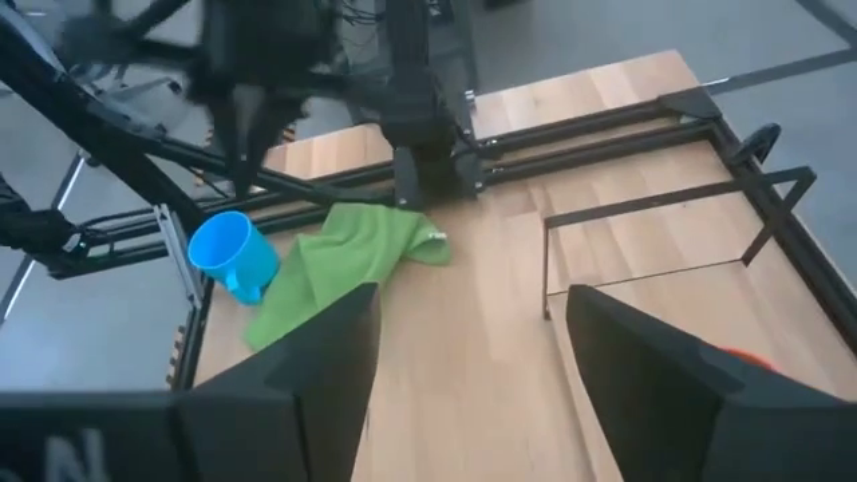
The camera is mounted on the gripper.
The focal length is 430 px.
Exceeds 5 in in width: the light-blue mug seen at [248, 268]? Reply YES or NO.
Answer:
NO
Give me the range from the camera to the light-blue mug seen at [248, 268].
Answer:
54.7 cm, roughly.
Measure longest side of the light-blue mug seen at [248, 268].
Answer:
Around 11.5 cm, longest side.
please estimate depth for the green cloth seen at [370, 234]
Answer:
It's roughly 58.1 cm from the lens.
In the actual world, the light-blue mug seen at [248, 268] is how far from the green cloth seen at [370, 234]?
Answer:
Roughly 16.1 cm.
